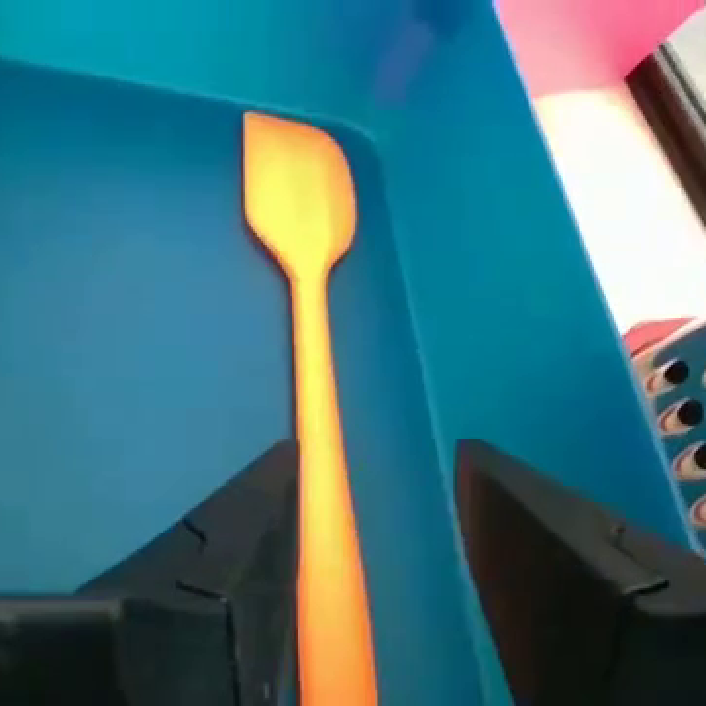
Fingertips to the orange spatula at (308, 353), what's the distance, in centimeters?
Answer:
7.7 cm
